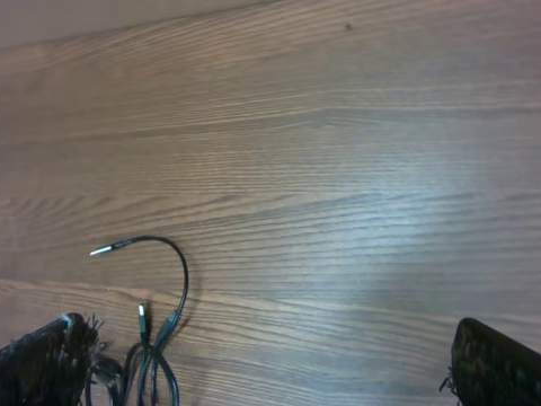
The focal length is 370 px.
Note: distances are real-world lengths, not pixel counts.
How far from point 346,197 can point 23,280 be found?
18.71 inches

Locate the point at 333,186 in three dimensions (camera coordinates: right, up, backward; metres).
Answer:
(0.071, 0.019, -0.415)

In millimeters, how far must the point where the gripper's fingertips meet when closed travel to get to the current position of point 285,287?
326

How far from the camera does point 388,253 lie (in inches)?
15.22

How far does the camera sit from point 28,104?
1.908 feet

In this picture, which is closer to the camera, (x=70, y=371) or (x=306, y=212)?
(x=70, y=371)

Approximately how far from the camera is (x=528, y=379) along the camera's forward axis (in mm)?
66

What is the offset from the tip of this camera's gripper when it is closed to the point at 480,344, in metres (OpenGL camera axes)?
(0.046, 0.002, 0.014)

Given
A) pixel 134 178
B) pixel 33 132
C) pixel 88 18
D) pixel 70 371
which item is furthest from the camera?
pixel 33 132

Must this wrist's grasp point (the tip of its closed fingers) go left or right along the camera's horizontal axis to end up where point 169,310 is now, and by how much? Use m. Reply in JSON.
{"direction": "left", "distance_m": 0.126}

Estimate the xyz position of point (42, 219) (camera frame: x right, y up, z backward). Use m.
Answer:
(-0.334, -0.024, -0.538)

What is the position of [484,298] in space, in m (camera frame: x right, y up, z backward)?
(0.210, -0.094, -0.353)

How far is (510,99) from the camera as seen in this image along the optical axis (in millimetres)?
372

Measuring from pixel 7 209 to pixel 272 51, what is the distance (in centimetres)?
46.3

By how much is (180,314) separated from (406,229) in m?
0.28

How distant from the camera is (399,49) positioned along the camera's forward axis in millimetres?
415

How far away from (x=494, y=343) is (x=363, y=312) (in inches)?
12.76

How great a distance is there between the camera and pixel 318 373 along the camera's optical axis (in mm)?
390

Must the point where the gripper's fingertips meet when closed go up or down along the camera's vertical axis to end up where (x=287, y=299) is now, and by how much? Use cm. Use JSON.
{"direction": "down", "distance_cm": 7.4}

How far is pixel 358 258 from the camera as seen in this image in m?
0.40

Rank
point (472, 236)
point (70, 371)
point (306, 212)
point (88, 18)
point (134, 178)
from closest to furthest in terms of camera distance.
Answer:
point (70, 371) → point (472, 236) → point (306, 212) → point (134, 178) → point (88, 18)

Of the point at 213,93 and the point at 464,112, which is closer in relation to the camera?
the point at 464,112

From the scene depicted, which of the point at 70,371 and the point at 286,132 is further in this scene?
the point at 286,132

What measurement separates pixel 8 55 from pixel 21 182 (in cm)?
22.8

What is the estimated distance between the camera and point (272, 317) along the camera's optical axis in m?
0.41

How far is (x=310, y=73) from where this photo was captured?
17.46 inches

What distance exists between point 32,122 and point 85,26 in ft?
0.56
